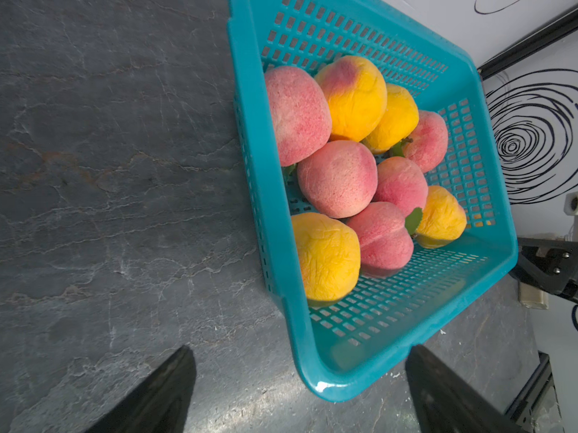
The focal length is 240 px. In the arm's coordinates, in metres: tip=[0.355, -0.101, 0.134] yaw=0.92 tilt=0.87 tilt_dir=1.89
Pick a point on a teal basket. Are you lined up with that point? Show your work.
Teal basket: pixel (351, 339)
Where the gripper would land if lowered straight down: (213, 313)
Offset right in the picture ≈ 0.067 m
Offset up in the picture ≈ -0.011 m
Picture right, in the arm's axes = (cos(yaw), sin(yaw)) = (cos(0.92), sin(0.92)) = (0.606, 0.796)
Picture up, in the arm's axes = (-sin(yaw), cos(yaw)) = (-0.796, 0.606)
Move = offset right × picture right + offset up × picture up = 0.067 × (0.606, 0.796) + (-0.011) × (-0.796, 0.606) = (0.049, 0.047) m
Goal = tip + move = (0.355, -0.101) + (0.049, 0.047) = (0.404, -0.054) m
Length of the move = √(0.049² + 0.047²) = 0.068 m
Lined up (within 0.02 m)? 0.068 ≥ 0.02, so no
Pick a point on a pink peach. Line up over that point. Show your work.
Pink peach: pixel (337, 175)
Where the gripper would land if lowered straight down: (213, 313)
Offset right in the picture ≈ 0.080 m
Offset up in the picture ≈ 0.108 m
Picture right, in the arm's axes = (cos(yaw), sin(yaw)) = (cos(0.92), sin(0.92)) = (0.606, 0.796)
Picture up, in the arm's axes = (-sin(yaw), cos(yaw)) = (-0.796, 0.606)
Move = offset right × picture right + offset up × picture up = 0.080 × (0.606, 0.796) + 0.108 × (-0.796, 0.606) = (-0.037, 0.129) m
Goal = tip + move = (0.355, -0.101) + (-0.037, 0.129) = (0.318, 0.028) m
Length of the move = √((-0.037)² + 0.129²) = 0.134 m
Lined up already (within 0.02 m)? 0.134 ≥ 0.02, so no
